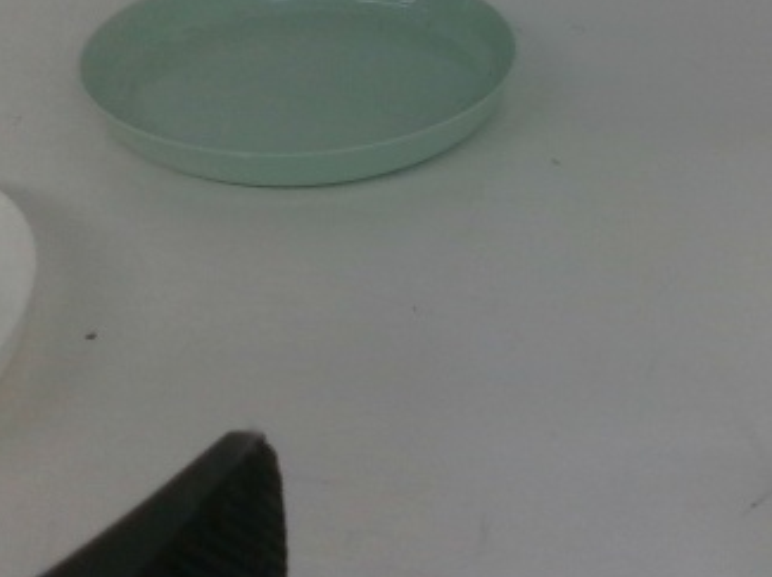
- Is it true that advancing the gripper 20 centimeters would make its fingertips undershoot the mint green bowl at <300, 72>? Return a boolean.
- true
- Left or right: which lateral move takes the gripper away from the mint green bowl at <300, 72>?
- right
